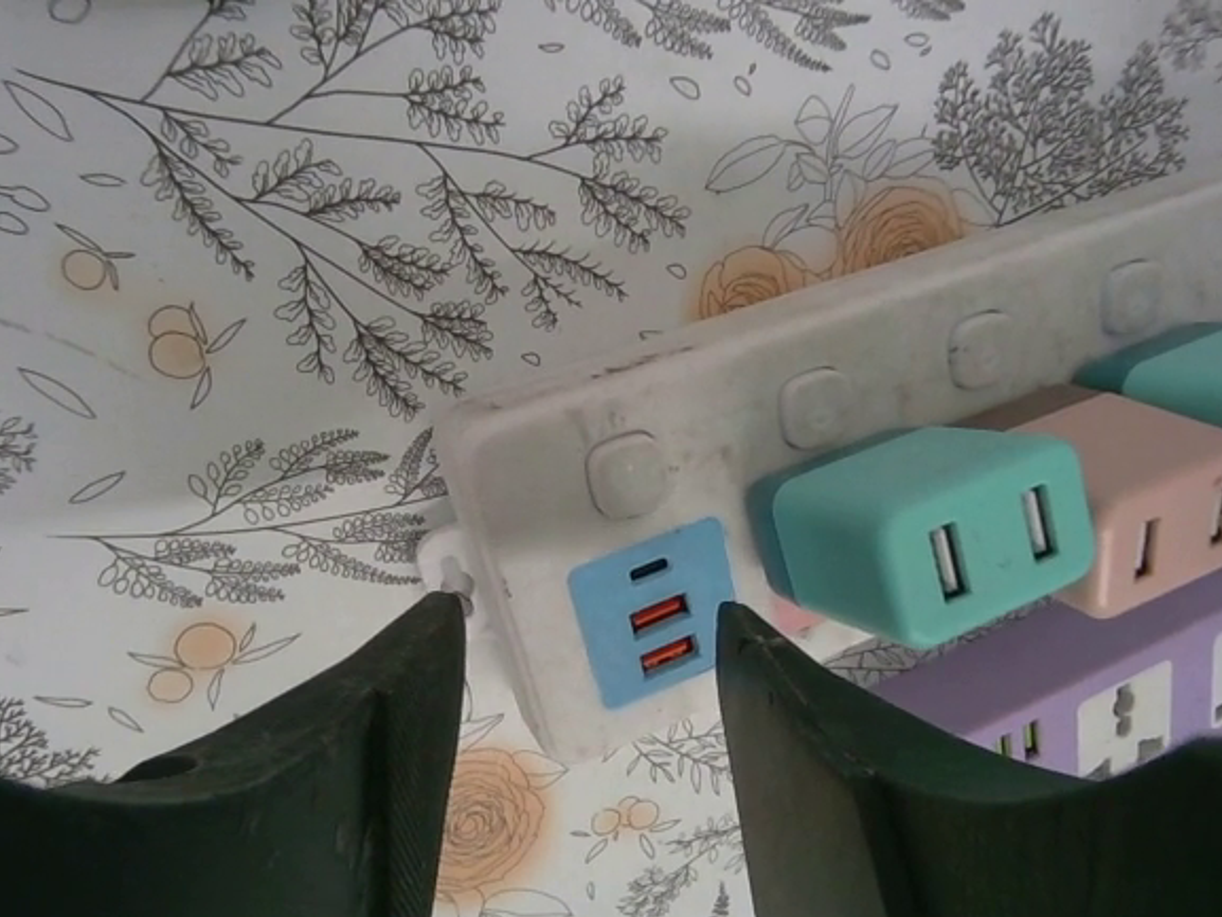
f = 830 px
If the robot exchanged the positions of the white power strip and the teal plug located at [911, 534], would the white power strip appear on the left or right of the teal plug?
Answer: right
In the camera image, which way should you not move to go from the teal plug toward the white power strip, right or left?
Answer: right
